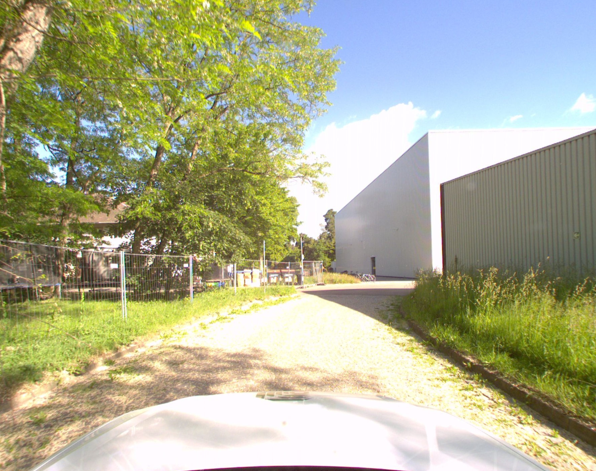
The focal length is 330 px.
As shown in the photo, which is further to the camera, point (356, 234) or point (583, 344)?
point (356, 234)

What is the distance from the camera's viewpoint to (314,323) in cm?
855

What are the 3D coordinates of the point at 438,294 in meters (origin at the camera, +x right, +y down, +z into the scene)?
(3.70, 1.57, 8.81)

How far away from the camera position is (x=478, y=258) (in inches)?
582

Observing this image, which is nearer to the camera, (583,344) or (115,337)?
(583,344)

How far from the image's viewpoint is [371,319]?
945 cm

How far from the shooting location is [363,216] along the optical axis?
5694 centimetres

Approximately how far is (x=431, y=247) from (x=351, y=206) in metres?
33.2

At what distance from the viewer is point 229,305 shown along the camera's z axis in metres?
12.1

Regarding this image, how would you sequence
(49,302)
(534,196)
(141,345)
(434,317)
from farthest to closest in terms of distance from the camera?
(49,302) > (534,196) > (434,317) > (141,345)

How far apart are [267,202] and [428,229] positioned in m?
17.8

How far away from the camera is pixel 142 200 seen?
41.1 feet

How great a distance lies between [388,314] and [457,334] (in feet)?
14.7

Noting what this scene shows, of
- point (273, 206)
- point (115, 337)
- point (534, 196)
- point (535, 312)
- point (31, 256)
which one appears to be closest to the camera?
point (31, 256)

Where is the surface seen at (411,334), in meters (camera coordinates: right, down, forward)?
(2.56, 2.27, 7.43)

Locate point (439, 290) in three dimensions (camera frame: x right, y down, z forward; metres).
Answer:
(3.62, 1.42, 8.58)

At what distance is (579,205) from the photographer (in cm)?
1019

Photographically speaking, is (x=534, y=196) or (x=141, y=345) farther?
(x=534, y=196)

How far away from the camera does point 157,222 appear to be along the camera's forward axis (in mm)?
13151

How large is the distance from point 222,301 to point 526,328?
928 cm

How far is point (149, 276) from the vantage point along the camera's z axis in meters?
12.9

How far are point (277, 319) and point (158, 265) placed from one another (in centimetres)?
697

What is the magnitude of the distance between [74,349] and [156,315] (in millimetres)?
3441
